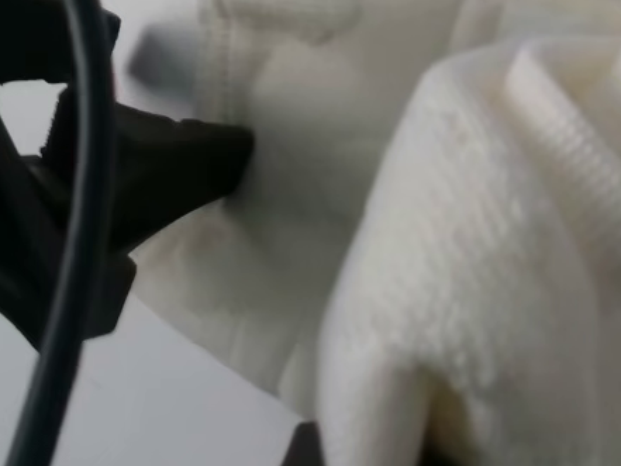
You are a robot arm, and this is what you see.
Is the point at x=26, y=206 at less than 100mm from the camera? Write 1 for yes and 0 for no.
0
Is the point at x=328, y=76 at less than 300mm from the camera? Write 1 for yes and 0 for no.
1
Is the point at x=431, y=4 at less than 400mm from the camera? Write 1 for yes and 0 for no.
1
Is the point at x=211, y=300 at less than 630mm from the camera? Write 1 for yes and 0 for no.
1
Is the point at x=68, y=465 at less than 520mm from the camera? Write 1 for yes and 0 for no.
1
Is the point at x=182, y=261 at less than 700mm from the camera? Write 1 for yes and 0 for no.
1
